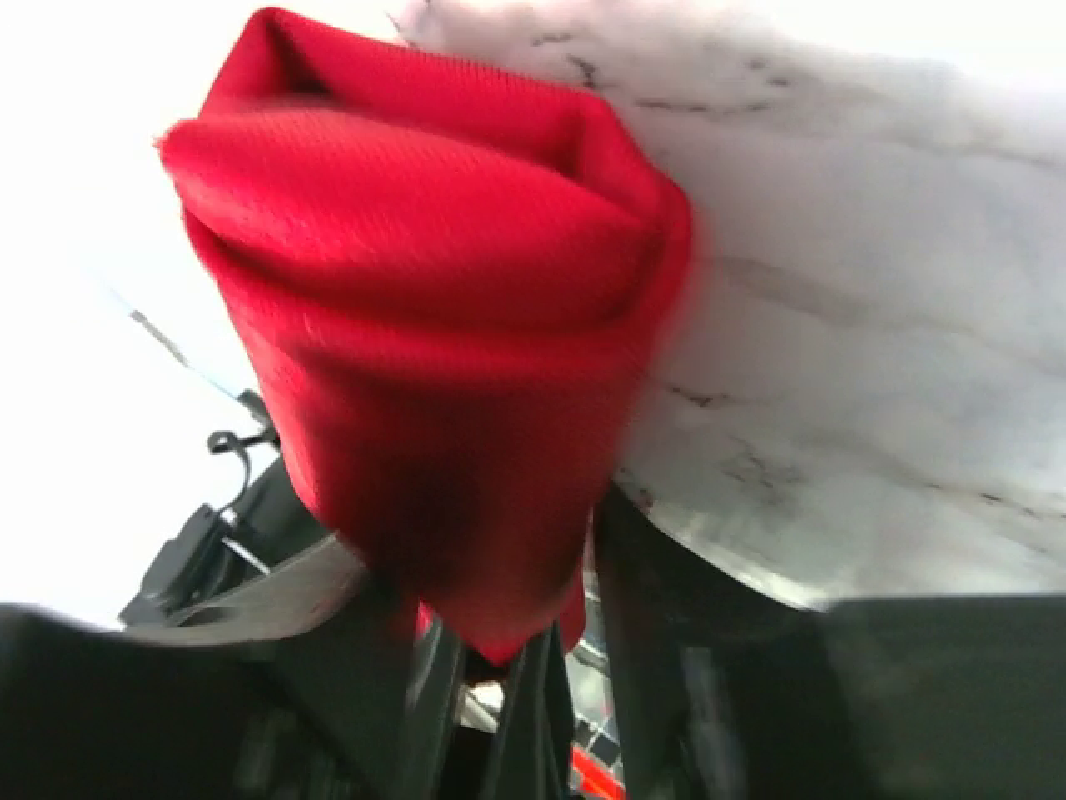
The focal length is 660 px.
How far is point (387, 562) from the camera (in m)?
0.098
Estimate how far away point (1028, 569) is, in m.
0.079
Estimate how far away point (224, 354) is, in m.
0.403
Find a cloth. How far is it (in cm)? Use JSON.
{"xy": [442, 245], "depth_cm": 5.9}
